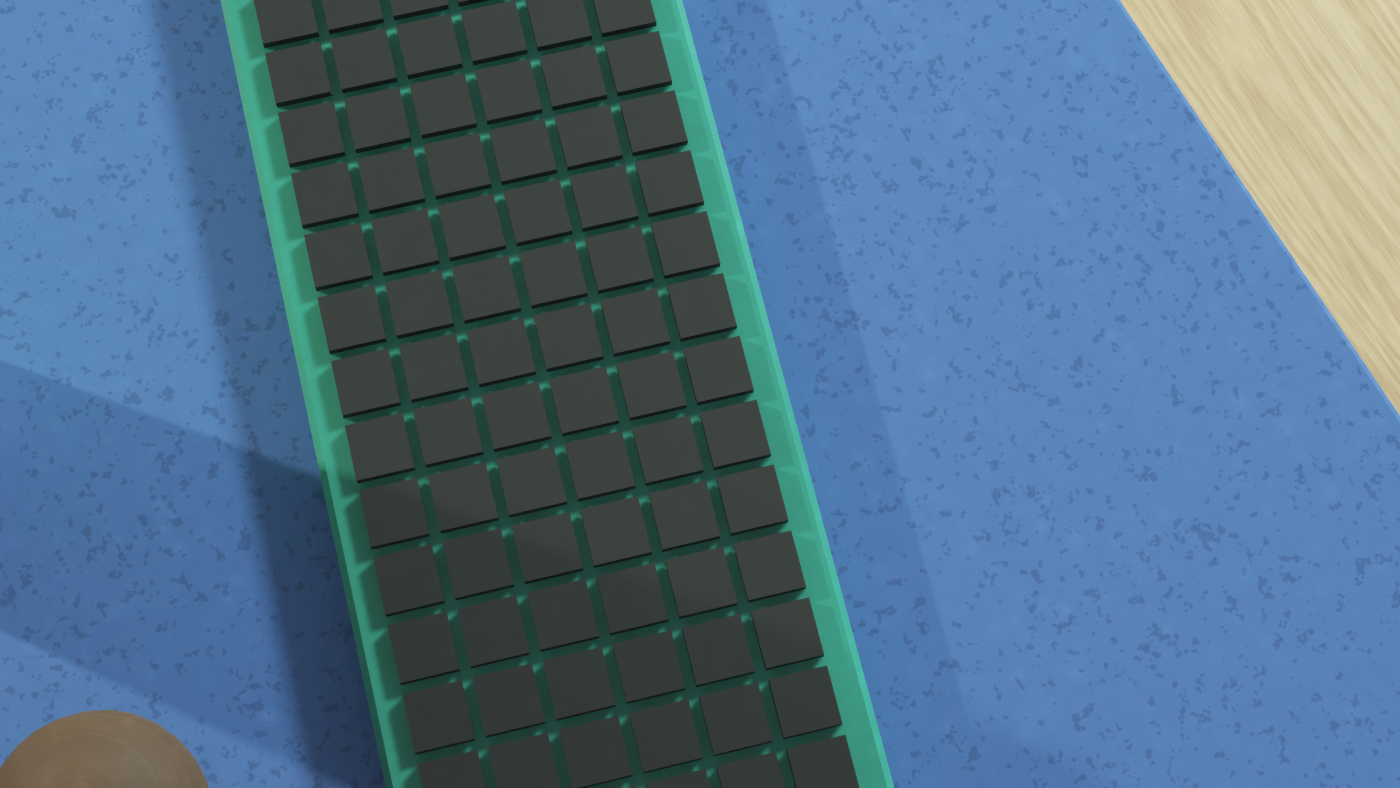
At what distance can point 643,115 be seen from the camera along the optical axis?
0.709 meters

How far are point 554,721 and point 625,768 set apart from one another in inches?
0.91

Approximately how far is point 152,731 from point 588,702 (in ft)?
0.369

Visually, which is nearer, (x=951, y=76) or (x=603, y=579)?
(x=603, y=579)

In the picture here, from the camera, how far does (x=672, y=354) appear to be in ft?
2.257

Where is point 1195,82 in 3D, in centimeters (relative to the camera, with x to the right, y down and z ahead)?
(30.4, -19.1, 153.2)

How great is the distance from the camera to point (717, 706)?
65.9 centimetres

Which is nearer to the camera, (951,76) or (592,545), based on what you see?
(592,545)

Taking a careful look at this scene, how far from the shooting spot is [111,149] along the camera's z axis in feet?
2.364

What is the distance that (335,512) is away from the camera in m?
0.675

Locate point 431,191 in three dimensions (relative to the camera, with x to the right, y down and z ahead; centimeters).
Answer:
(-7.6, -5.7, 70.4)

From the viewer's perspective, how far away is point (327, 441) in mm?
681

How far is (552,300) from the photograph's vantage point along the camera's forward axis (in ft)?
2.270

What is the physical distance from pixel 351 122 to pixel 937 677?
226mm

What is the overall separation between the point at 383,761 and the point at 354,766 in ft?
0.052

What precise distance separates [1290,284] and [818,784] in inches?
7.97

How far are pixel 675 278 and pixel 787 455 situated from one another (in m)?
0.060

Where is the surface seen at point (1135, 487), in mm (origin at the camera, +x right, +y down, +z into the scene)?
(122, 26, 697)

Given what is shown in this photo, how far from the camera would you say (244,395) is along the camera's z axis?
69.9 centimetres

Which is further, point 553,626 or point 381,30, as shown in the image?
point 381,30

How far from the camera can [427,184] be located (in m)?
0.704
